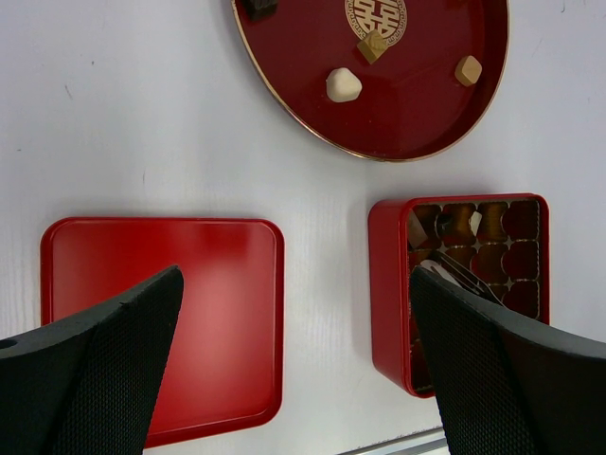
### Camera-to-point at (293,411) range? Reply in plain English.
Roughly 352 mm.

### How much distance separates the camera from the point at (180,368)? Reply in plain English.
The point at (180,368) sits about 312 mm away.

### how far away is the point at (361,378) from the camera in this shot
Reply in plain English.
Depth: 378 mm.

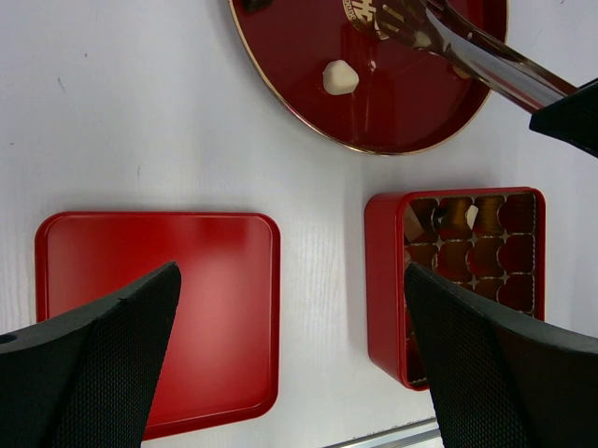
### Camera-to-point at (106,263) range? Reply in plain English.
Roughly 285 mm.

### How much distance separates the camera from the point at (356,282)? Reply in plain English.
The point at (356,282) sits about 369 mm away.

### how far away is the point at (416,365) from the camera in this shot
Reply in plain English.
Depth: 358 mm.

